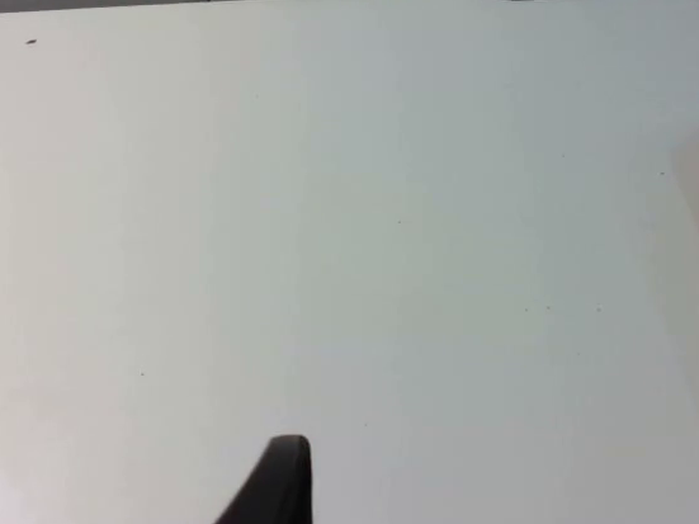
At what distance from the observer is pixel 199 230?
0.563 meters

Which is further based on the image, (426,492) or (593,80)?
(593,80)

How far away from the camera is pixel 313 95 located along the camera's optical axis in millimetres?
669

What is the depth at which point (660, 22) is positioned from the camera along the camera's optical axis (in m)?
0.730

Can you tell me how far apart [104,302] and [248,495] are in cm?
45.1

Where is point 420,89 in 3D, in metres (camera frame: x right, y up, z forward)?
(0.061, 0.148, 0.671)

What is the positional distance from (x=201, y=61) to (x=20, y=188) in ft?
0.667

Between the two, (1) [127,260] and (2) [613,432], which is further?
(1) [127,260]

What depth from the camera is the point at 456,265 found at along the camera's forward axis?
1.753 ft

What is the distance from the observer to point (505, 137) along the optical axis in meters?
0.625

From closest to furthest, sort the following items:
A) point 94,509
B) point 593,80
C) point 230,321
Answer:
point 94,509 < point 230,321 < point 593,80

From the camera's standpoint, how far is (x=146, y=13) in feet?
2.513

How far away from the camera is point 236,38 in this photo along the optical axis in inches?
28.81

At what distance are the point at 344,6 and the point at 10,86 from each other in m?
0.317

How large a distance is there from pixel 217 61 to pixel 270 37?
0.196 feet

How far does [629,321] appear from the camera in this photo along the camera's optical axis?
1.637 ft

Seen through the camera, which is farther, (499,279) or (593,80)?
(593,80)

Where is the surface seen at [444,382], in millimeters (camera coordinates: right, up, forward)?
(58, -73, 471)

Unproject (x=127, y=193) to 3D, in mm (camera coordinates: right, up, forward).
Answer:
(-168, 52, 591)

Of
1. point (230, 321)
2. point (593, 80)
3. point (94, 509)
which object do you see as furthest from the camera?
point (593, 80)

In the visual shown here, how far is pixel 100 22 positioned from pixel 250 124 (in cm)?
22.6

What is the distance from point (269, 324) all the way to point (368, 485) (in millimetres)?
129

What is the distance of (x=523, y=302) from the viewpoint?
0.511 m
